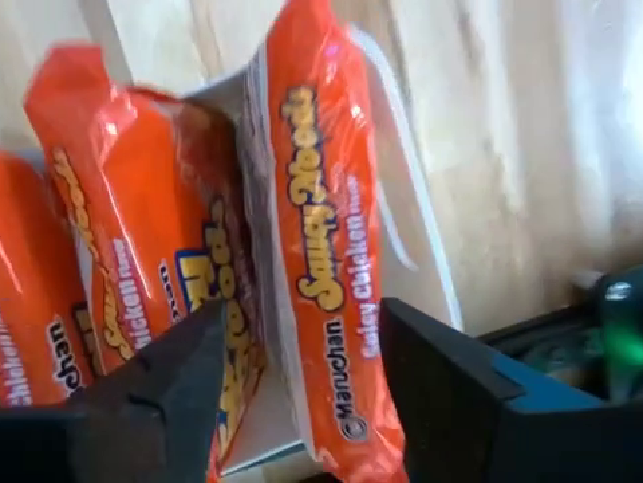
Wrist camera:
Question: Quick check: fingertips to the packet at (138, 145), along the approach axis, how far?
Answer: 2.1 cm more.

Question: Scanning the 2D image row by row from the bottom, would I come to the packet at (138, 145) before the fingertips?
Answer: No.

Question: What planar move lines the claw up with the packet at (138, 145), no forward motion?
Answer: Jog 4.4 cm left and 3.9 cm up.

